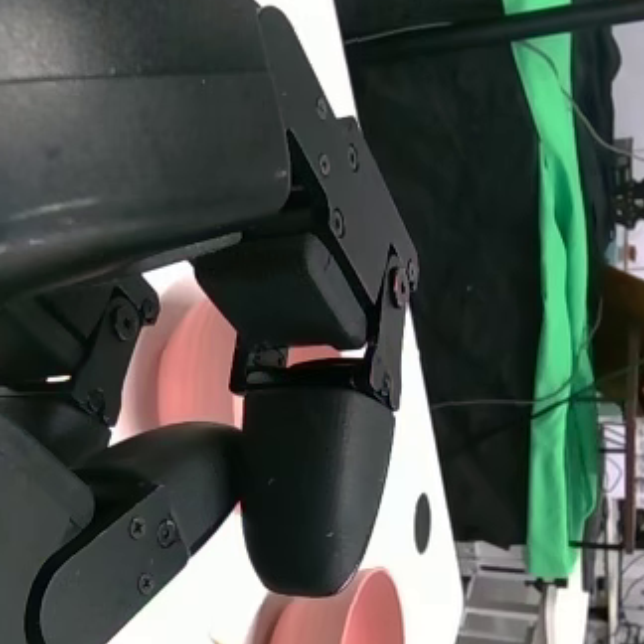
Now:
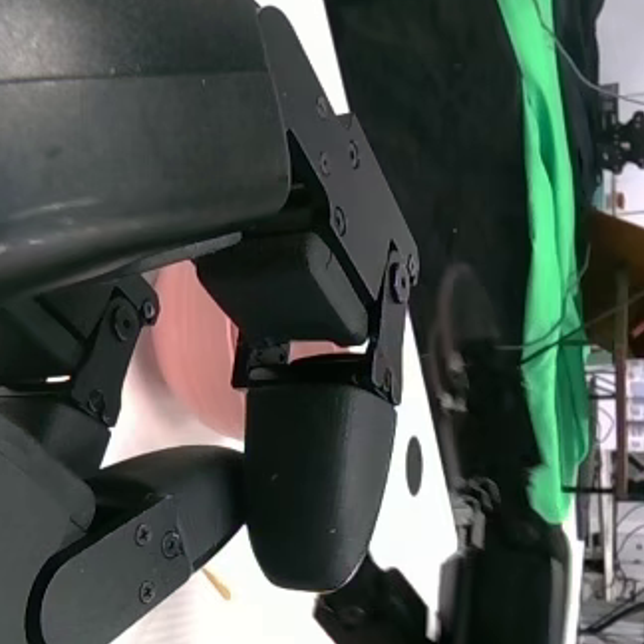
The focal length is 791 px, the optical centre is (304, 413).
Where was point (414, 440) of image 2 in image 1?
[423, 496]
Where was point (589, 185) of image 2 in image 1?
[602, 241]
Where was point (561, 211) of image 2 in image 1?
[574, 269]
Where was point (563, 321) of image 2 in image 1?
[574, 377]
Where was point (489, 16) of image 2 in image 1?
[509, 80]
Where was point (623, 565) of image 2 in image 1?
[627, 612]
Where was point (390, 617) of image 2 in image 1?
moved
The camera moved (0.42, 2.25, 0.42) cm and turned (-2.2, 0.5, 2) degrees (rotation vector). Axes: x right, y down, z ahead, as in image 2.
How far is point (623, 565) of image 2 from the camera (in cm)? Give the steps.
In image 1: (627, 612)
Lens distortion: small
Corrected for the turn = (627, 612) rotated by (2.2, -0.5, -2) degrees = (622, 568)
Disparity in y = 568 - 565 = 3 px, too small to triangulate
Depth ~ 320.1 cm
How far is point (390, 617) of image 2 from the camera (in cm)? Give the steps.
In image 1: it moved, so can't triangulate
Depth ~ 27.1 cm
